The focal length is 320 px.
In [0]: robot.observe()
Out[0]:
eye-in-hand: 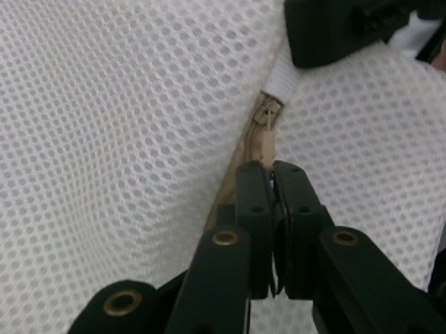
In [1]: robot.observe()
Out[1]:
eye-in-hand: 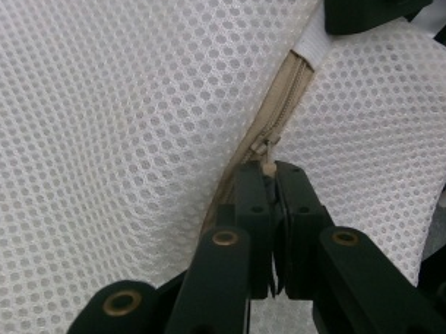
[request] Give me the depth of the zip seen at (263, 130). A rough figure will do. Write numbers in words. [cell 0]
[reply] One hundred twenty-five millimetres.
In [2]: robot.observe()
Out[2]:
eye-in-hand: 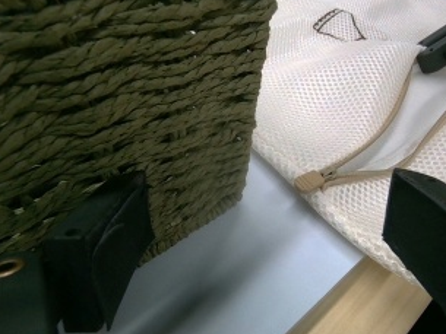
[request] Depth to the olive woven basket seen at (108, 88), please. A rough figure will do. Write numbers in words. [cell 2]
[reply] Seventy-seven millimetres.
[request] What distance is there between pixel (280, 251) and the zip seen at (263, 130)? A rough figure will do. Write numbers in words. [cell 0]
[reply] Fifty-five millimetres.
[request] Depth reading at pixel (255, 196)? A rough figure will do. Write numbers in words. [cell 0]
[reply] Eighty-five millimetres.
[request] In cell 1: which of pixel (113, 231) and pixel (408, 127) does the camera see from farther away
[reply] Pixel (408, 127).
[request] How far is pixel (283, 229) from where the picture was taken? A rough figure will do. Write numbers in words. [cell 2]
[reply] One hundred sixty-eight millimetres.
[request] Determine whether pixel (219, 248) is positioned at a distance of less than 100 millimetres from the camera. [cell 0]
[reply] Yes.
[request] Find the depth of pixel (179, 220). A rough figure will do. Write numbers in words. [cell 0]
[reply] One hundred twenty millimetres.
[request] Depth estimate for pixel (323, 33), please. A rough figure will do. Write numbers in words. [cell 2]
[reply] Three hundred sixteen millimetres.
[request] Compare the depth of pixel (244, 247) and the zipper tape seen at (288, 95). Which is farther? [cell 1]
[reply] The zipper tape seen at (288, 95).
